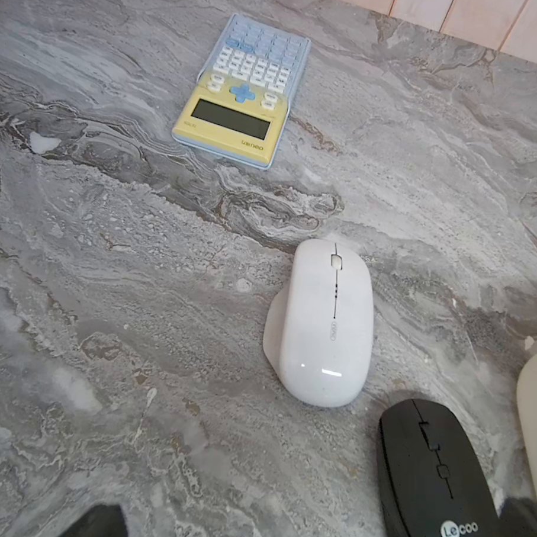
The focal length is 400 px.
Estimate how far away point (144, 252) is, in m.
0.27
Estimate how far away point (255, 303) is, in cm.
26.6
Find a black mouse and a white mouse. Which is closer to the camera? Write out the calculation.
Black mouse: pixel (436, 498), depth ≈ 20.6 cm
White mouse: pixel (322, 321), depth ≈ 23.7 cm
Compare the depths: 20.6 < 23.7
Answer: black mouse
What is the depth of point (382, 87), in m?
0.40
